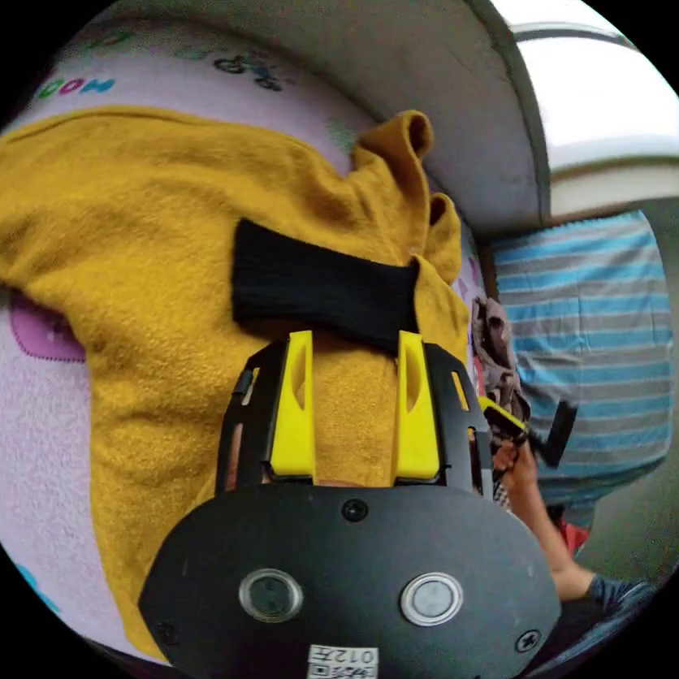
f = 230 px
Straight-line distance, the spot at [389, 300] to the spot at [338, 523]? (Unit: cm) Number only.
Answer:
27.2
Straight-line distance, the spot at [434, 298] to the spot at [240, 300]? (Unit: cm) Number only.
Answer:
29.6
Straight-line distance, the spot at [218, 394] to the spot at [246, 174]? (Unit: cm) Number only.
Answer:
22.0
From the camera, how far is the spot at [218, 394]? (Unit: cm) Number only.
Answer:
14.6
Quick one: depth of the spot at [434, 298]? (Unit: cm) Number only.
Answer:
35.0
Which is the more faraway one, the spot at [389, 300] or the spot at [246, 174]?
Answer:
spot at [389, 300]
